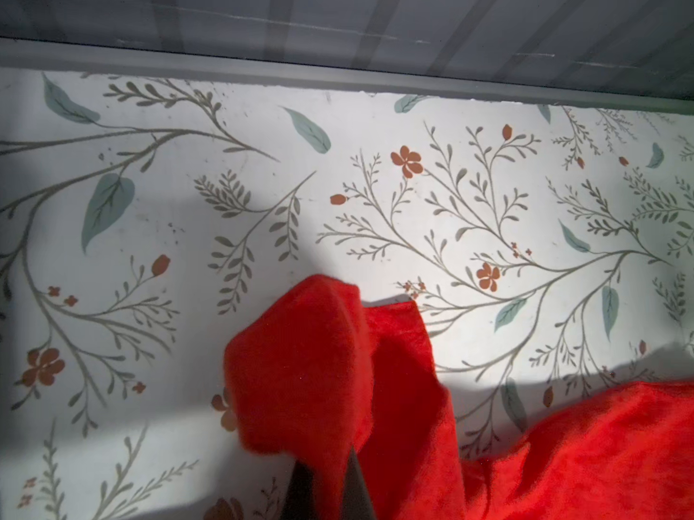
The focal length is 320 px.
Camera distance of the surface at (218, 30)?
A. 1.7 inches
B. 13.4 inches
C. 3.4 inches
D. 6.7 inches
D
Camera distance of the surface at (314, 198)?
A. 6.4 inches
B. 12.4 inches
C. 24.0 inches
A
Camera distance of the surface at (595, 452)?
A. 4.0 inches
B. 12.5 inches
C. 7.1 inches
C
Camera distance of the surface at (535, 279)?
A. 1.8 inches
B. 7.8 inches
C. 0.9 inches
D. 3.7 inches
B
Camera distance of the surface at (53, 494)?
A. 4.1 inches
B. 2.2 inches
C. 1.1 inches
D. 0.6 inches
A
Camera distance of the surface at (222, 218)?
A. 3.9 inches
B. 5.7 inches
B
